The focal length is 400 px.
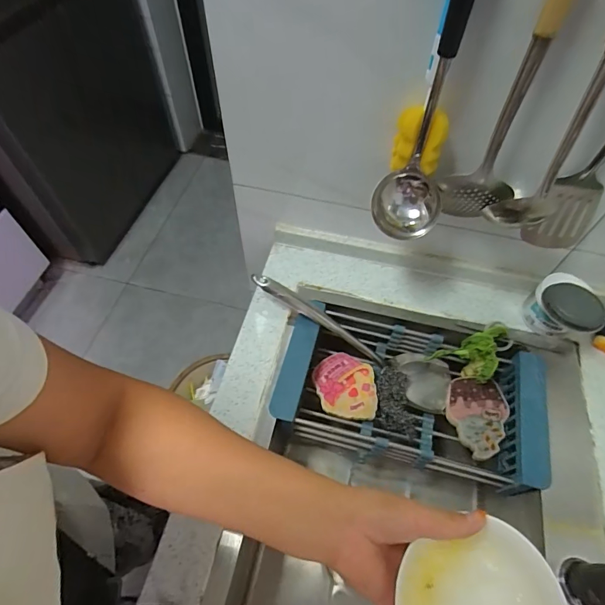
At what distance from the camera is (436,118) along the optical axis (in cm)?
42.5

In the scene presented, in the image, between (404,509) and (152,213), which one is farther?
(152,213)

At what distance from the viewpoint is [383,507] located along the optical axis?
0.30m

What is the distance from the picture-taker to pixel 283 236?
0.69m

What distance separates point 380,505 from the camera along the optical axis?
30.2cm

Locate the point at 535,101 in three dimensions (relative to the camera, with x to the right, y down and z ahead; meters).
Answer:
(0.247, -0.213, 0.409)

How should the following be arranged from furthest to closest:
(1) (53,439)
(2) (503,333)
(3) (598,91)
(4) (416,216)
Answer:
(2) (503,333) > (4) (416,216) > (3) (598,91) > (1) (53,439)

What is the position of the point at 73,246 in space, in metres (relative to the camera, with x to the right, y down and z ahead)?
(-0.883, -0.219, 1.591)

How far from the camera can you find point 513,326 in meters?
0.63

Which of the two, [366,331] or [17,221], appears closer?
[366,331]

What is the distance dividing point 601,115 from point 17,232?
1.52m

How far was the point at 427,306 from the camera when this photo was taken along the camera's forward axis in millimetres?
650

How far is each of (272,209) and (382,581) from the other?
52.0cm

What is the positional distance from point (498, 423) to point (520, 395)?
56 millimetres

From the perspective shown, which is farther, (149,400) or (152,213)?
(152,213)

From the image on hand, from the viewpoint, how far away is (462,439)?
0.59 m

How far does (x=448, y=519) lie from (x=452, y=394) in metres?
0.35

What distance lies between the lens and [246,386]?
56.8 cm

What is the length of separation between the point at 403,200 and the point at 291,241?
0.795 ft

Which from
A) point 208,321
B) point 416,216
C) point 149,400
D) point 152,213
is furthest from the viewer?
point 152,213

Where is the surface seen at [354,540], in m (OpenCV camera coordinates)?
(0.038, 0.171, 0.290)

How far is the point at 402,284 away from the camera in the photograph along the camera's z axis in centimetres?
66.5

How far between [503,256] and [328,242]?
0.29m
